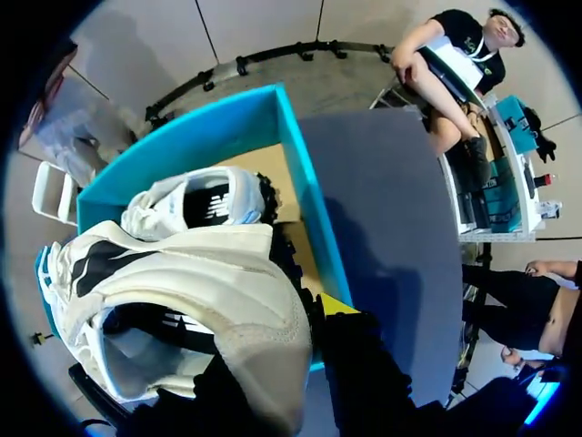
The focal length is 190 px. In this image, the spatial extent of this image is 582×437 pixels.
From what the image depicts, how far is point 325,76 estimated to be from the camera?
1154 mm

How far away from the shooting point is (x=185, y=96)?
1.080 metres

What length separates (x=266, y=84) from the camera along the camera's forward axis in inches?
44.28

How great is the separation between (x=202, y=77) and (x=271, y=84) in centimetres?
62.7

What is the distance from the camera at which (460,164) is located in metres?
0.921

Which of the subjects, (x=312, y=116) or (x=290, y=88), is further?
(x=290, y=88)

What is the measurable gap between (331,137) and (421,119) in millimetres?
240

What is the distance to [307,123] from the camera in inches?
12.26

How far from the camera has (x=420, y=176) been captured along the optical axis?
12.65 inches

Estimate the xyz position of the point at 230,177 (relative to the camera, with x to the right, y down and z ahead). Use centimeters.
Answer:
(-6.9, -4.5, 16.9)

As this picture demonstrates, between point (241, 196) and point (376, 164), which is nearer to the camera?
point (241, 196)

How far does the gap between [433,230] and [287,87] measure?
52.80 inches

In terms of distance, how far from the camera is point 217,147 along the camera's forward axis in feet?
0.788

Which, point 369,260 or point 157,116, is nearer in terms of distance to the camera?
point 369,260

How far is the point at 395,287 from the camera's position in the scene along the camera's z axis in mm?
309

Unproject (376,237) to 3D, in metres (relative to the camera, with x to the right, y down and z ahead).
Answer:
(0.126, 0.022, 0.310)

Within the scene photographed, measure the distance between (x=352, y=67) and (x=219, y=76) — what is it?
1107mm
